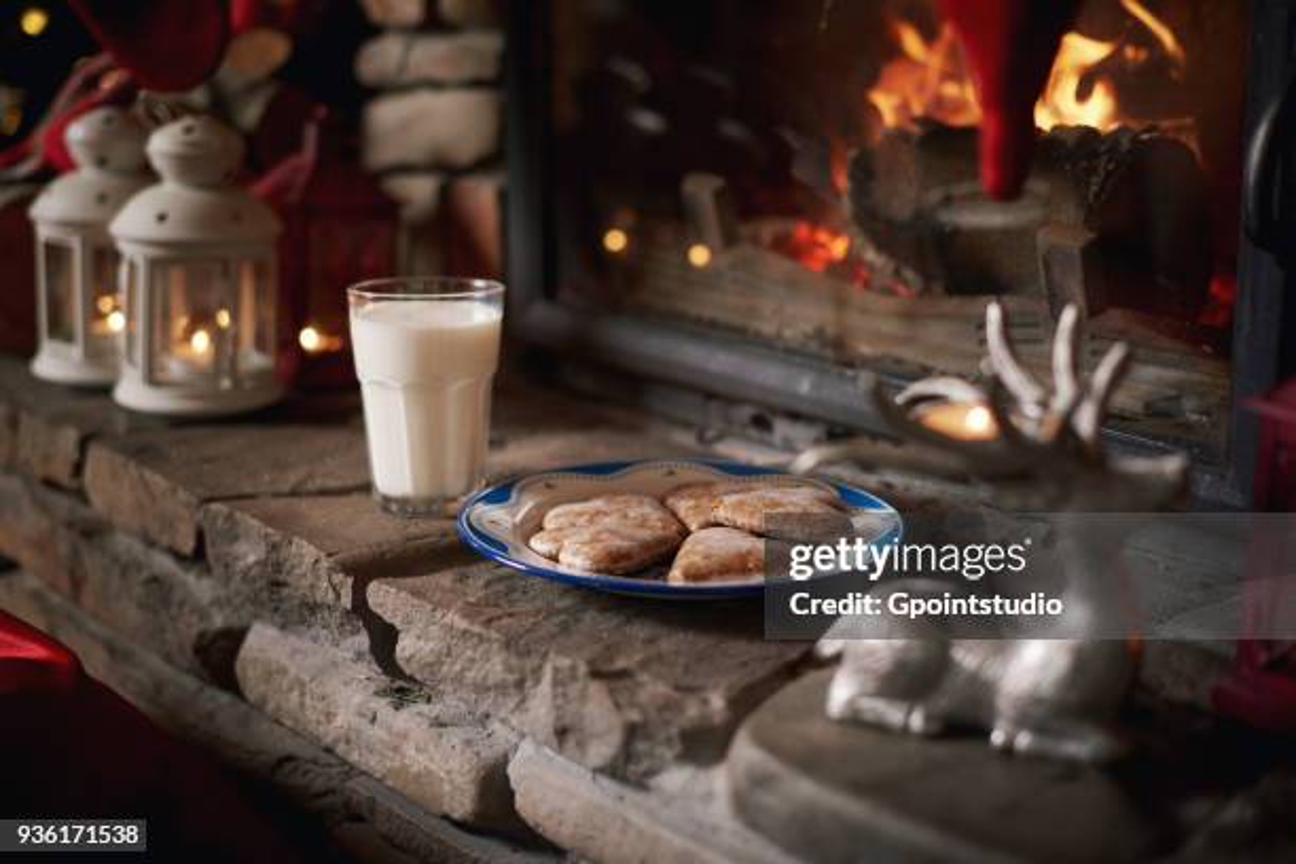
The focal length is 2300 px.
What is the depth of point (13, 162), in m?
1.93
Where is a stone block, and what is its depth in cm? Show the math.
Pixel: (585, 661)
Edge pixels: (369, 606), (759, 699)
Size in the image = √((759 − 369)² + (699 − 606)²) = 401 px
True size ≈ 21.6 cm
Depth = focal length × true size ÷ size in the image = 2300 × 21.6 ÷ 401 = 123.9 cm
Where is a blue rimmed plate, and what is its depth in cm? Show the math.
Pixel: (644, 477)
Edge pixels: (458, 524), (894, 511)
Size in the image = √((894 − 458)² + (524 − 511)²) = 436 px
True size ≈ 26.0 cm
Depth = focal length × true size ÷ size in the image = 2300 × 26.0 ÷ 436 = 137.2 cm
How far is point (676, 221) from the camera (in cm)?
170.9
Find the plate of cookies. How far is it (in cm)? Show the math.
Pixel: (661, 524)
Edge pixels: (458, 528), (898, 515)
Size in the image = √((898 − 458)² + (528 − 515)²) = 440 px
True size ≈ 25.5 cm
Depth = focal length × true size ÷ size in the image = 2300 × 25.5 ÷ 440 = 133.3 cm
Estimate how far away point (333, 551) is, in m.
1.38
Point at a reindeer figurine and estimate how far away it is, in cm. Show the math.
Pixel: (1026, 477)
Edge pixels: (979, 727), (1068, 308)
Size in the image = √((1068 − 979)² + (727 − 308)²) = 428 px
True size ≈ 20.7 cm
Depth = focal length × true size ÷ size in the image = 2300 × 20.7 ÷ 428 = 111.2 cm
